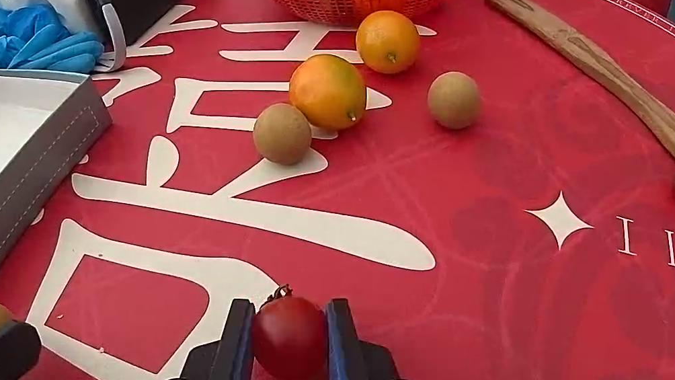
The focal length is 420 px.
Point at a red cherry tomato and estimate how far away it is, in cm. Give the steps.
Position in the image: (288, 326)
Edges: (267, 371), (315, 305)
Apparent span = √((315 − 267)² + (371 − 305)²) = 82 px
Physical span ≈ 2.3 cm
Distance = focal length × physical span / apparent span = 420 × 2.3 / 82 = 11.8 cm
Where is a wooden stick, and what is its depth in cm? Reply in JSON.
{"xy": [579, 50], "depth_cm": 19.0}
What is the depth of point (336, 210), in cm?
16.0
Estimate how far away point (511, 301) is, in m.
0.123
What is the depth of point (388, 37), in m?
0.187
